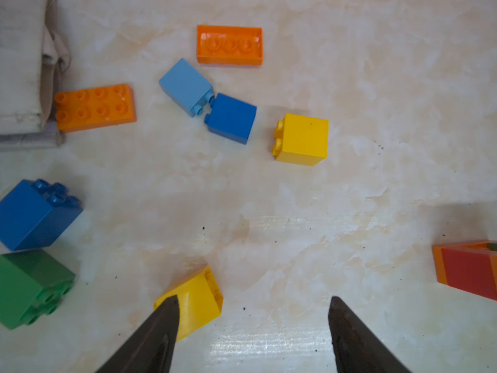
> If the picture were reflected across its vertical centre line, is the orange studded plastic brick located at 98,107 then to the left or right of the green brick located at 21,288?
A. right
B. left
B
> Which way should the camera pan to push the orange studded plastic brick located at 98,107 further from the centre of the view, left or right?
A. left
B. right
B
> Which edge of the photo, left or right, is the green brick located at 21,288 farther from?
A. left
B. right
B
